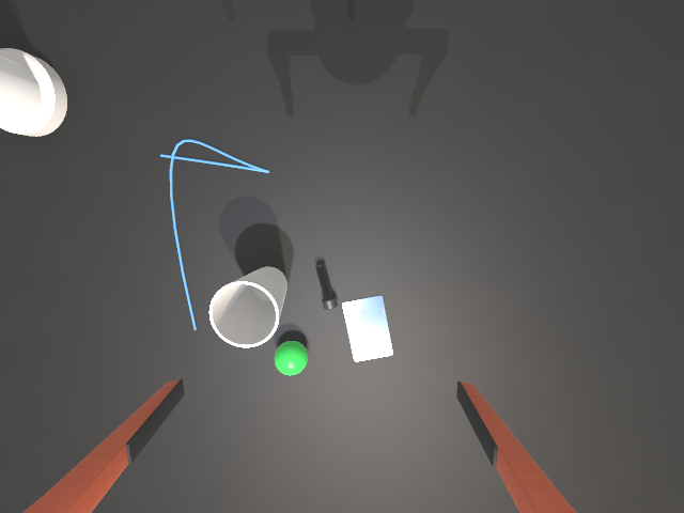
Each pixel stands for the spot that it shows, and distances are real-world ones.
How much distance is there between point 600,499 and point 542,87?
58.4 cm

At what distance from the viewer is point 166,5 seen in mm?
371

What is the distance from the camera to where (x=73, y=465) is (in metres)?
0.49

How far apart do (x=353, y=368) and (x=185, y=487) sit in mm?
314

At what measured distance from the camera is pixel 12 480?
1.613 feet

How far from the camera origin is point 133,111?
1.288ft

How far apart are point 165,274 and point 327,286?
0.694ft

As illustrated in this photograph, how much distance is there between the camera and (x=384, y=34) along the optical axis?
1.230 ft

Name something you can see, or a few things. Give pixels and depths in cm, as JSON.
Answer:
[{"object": "cup", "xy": [249, 308], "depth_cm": 39.7}, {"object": "ball", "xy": [291, 357], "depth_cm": 40.7}, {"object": "card", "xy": [368, 328], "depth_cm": 44.1}, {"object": "bolt", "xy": [326, 290], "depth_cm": 41.8}]

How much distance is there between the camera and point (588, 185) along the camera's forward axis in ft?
1.33

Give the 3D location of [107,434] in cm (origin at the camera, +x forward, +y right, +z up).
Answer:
(47.6, -33.6, -25.5)

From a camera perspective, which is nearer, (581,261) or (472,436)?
(581,261)

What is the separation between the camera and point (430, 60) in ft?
1.25

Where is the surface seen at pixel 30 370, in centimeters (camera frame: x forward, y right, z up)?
(45.7, -42.9, -15.7)

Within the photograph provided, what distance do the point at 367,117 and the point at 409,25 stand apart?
0.11 metres

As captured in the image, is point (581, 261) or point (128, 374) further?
point (128, 374)

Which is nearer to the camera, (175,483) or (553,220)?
(553,220)

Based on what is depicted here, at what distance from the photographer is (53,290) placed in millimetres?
435
